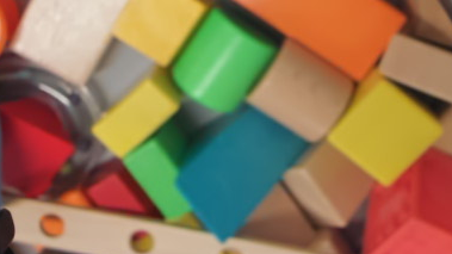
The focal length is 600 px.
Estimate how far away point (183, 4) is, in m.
0.311
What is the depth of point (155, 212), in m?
0.346
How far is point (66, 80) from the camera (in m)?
0.347
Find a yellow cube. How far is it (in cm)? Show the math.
Location: (385, 129)
Opposite edges: (356, 164), (409, 98)
Size in the image = sqrt((409 - 356)^2 + (164 - 98)^2) = 85 px
True size ≈ 4.6 cm
Distance from the camera = focal length * true size / size in the image = 600 * 4.6 / 85 = 32.5 cm
